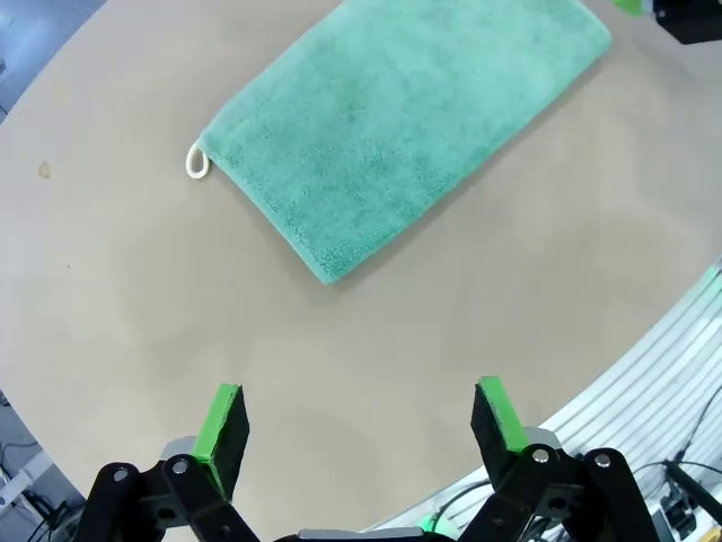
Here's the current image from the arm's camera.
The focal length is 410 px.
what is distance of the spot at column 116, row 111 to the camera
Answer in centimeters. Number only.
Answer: 31.1
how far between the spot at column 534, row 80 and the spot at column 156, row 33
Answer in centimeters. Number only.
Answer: 34.5
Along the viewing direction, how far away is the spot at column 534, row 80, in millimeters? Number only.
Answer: 304
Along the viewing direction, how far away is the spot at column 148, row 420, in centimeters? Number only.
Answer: 36.0
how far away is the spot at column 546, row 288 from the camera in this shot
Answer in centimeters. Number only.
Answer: 33.5
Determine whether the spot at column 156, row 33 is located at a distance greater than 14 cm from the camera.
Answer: yes
